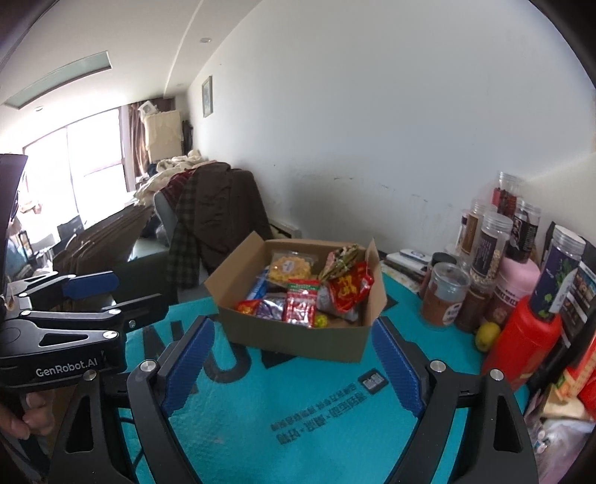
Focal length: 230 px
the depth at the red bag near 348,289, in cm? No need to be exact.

39 cm

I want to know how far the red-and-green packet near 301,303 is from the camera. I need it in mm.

392 mm

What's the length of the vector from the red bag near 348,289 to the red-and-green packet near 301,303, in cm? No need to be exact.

9 cm

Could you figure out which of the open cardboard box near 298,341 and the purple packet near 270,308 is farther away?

the purple packet

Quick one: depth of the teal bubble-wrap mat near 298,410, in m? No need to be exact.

0.26 m

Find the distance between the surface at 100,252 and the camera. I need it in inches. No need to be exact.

26 in

